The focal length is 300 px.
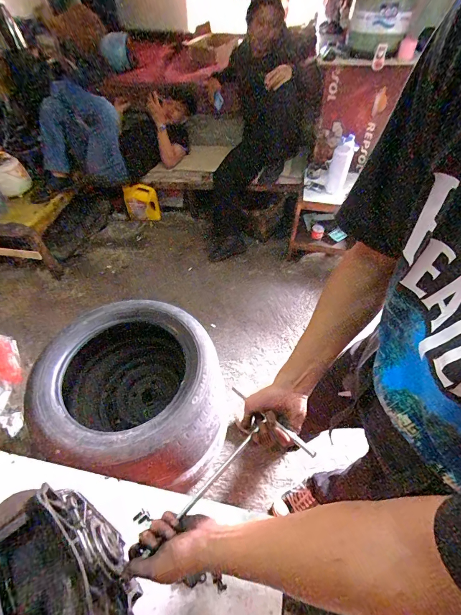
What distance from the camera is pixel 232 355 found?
1.542 m

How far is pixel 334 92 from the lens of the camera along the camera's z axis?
1378 millimetres

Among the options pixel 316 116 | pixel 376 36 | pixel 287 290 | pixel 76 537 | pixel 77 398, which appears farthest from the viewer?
pixel 287 290

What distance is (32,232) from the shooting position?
170.6 cm

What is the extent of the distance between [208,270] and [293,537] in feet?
5.246

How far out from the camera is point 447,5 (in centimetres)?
122.8

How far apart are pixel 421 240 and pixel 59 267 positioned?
1943 millimetres

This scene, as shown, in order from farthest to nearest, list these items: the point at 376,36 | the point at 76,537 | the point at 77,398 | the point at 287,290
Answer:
the point at 287,290 > the point at 376,36 > the point at 77,398 > the point at 76,537

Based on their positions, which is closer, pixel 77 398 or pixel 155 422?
pixel 155 422

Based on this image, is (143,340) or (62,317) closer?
(143,340)

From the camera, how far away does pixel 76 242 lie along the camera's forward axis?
1853 millimetres

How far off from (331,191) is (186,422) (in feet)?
4.301

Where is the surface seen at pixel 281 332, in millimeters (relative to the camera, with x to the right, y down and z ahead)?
(271, 133, 1620)

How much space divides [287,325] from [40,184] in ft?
5.542

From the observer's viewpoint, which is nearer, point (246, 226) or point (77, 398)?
point (77, 398)

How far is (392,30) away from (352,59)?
15.7cm

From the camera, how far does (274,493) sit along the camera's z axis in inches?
45.24

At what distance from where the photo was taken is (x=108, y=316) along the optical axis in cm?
103.5

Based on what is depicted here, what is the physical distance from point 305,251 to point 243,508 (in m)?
1.394

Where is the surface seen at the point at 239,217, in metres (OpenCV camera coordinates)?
(0.052, -0.525, 1.769)

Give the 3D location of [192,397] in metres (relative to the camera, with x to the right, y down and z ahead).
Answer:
(-0.107, 0.254, 0.855)

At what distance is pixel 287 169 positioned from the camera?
1638 mm

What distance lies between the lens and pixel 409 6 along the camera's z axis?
1.154 meters
